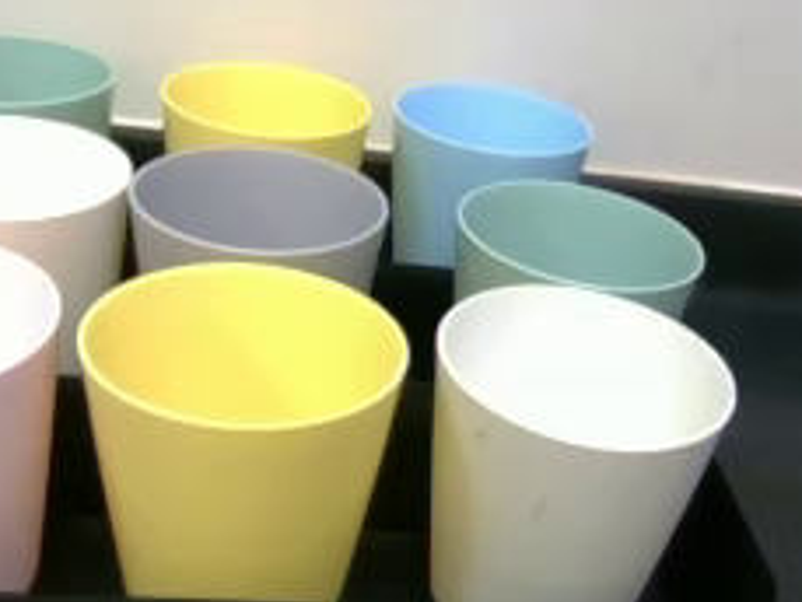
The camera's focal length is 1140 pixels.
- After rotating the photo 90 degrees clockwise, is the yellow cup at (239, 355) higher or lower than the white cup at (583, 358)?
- Higher.
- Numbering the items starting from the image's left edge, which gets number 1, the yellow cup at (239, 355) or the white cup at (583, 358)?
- The yellow cup.
